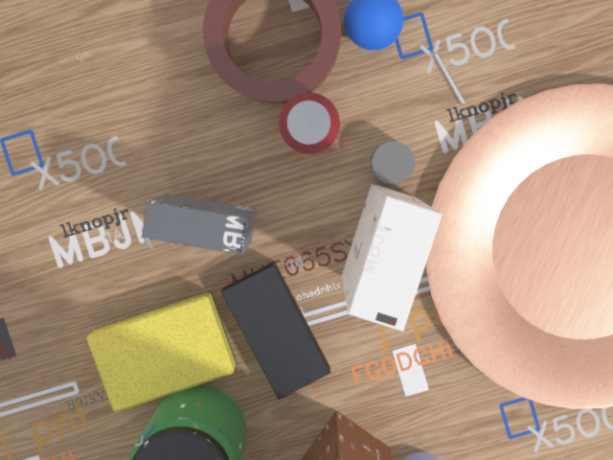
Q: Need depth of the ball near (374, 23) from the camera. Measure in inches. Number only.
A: 28
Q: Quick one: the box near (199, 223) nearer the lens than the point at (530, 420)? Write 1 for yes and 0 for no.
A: 1
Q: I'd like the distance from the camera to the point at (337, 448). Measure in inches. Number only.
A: 27
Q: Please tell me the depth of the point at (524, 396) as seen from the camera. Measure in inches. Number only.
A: 30
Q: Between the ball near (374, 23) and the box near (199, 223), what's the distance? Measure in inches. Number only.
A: 8
